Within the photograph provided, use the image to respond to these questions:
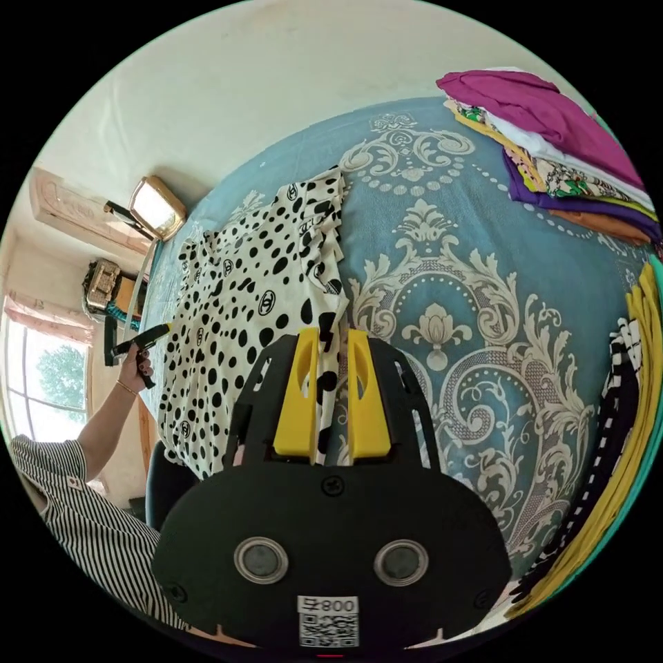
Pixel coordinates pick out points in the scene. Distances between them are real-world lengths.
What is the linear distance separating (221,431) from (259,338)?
22.1cm

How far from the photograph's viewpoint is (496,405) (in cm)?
16.0

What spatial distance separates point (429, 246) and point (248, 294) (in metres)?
0.35

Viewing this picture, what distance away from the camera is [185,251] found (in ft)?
1.87

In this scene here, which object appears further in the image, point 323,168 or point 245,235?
point 245,235

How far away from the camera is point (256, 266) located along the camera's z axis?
0.41 metres

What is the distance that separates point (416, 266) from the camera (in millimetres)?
232

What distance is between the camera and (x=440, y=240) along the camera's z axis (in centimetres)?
22.7

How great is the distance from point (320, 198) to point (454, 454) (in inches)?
18.82

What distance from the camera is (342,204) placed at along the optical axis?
324mm

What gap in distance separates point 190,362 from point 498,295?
2.269 ft

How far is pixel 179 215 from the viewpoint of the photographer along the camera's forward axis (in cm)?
86.3

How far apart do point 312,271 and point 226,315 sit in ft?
0.86

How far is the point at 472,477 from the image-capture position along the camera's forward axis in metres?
0.15

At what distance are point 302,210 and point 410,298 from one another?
0.972 ft

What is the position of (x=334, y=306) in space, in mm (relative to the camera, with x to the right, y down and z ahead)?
(1, -42, 260)

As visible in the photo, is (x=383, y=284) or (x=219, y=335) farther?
(x=219, y=335)

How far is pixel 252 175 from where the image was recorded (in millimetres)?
569

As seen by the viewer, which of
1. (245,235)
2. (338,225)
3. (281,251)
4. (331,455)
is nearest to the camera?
(331,455)

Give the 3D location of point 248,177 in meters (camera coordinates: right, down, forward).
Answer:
(-0.345, -0.641, 0.579)

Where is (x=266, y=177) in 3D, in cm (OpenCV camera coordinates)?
(-22.6, -53.8, 50.2)

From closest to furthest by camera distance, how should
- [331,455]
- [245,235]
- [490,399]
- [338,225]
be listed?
[490,399] → [331,455] → [338,225] → [245,235]

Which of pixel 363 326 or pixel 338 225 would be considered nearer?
pixel 363 326
